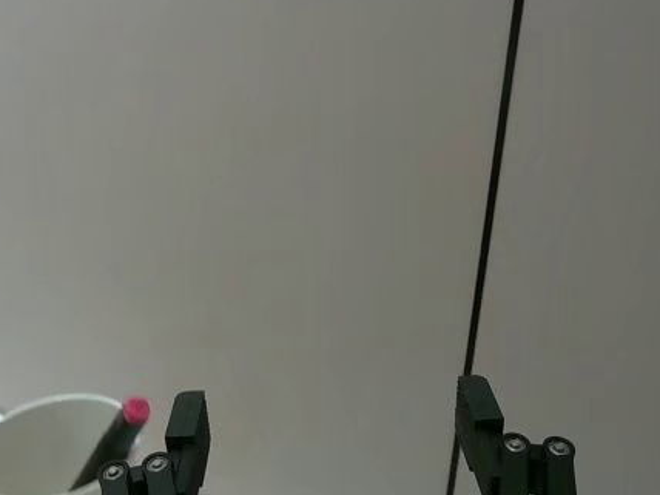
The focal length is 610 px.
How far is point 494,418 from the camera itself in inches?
5.94

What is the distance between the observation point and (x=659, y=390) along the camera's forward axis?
284mm

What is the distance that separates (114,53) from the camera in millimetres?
355

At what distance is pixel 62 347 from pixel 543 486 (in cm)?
41.4

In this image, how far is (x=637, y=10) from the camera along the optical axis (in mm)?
238

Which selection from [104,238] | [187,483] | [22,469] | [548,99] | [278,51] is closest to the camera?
[187,483]

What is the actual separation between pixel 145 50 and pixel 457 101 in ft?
0.604

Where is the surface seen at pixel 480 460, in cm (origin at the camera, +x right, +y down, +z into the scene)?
(3.6, 5.2, 15.0)

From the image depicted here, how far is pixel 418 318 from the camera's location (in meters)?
0.325

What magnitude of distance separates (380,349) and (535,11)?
189 millimetres

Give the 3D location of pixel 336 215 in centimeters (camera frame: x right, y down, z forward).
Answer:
(0.4, -1.8, 32.6)

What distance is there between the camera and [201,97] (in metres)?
0.339

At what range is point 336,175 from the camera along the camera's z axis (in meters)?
0.319

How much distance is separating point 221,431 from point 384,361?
14.3 centimetres

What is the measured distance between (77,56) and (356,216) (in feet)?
0.671

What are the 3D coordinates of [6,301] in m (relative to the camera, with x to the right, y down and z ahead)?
(-0.257, 0.043, 0.477)

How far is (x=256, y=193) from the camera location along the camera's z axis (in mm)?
344

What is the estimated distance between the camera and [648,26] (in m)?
0.239

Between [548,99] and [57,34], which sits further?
[57,34]

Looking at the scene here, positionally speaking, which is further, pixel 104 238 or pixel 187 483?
pixel 104 238

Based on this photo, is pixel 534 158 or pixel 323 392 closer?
pixel 534 158

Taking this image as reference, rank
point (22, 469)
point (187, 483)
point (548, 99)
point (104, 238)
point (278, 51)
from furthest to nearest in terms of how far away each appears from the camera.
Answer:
point (104, 238)
point (22, 469)
point (278, 51)
point (548, 99)
point (187, 483)

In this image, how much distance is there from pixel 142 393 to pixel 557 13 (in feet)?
1.188
